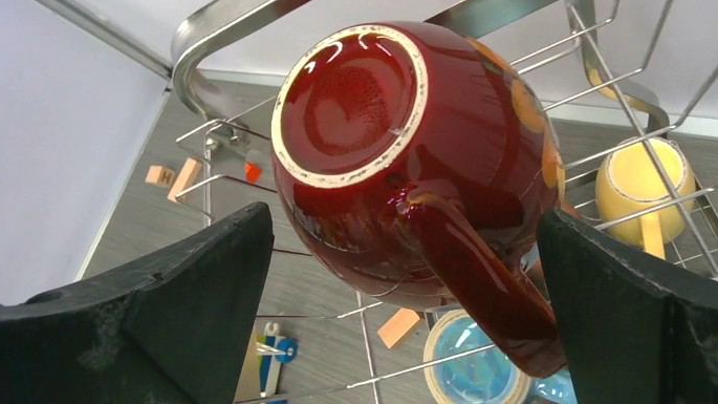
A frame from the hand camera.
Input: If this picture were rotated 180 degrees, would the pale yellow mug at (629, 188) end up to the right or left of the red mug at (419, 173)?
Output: left
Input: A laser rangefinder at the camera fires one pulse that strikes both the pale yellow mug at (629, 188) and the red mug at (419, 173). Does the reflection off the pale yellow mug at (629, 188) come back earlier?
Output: no
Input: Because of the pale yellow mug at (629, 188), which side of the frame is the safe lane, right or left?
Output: left
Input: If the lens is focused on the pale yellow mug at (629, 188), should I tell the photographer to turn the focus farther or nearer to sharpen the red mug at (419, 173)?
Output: nearer
